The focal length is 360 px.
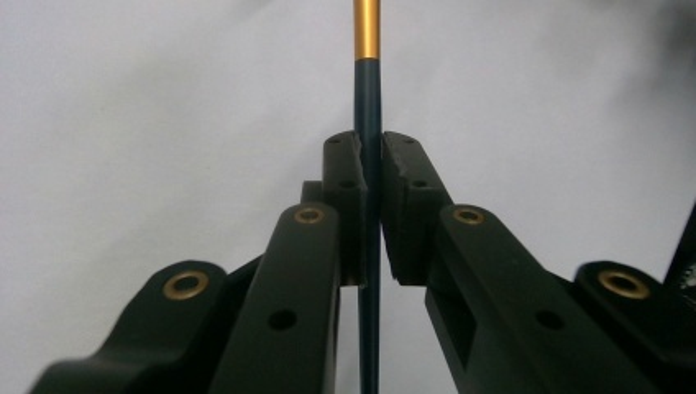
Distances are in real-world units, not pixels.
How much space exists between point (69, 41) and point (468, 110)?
0.215 m

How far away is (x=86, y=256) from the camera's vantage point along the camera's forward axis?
14.9cm

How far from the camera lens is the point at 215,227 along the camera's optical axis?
163 mm

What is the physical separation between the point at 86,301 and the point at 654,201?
0.306 metres

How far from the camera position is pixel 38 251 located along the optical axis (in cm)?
14.6

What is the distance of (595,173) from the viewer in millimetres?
215

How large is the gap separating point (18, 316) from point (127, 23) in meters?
0.146

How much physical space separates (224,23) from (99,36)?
2.45 inches

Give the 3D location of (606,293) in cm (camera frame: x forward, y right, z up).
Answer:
(6.0, 4.4, -1.6)

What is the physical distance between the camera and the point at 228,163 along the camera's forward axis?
17.4 cm

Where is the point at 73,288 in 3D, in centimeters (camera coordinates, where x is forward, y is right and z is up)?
(14.5, -11.3, -3.7)

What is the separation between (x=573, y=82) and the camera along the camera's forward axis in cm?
23.5

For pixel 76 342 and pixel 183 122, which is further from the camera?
pixel 183 122

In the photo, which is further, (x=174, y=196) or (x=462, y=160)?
(x=462, y=160)

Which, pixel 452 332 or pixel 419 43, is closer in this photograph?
pixel 452 332

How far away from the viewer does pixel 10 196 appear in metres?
0.151

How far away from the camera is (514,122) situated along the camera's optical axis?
0.215m
